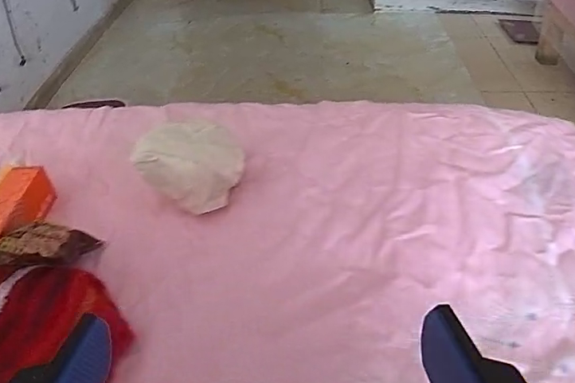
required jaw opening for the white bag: 50 mm
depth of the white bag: 236 mm
